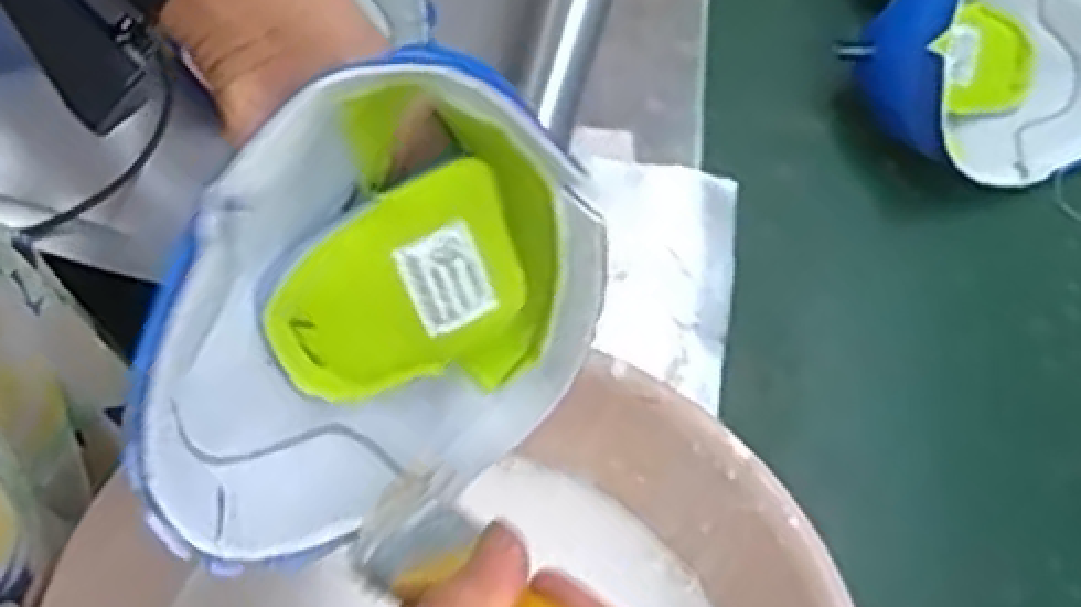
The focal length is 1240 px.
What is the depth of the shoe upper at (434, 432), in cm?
36.8
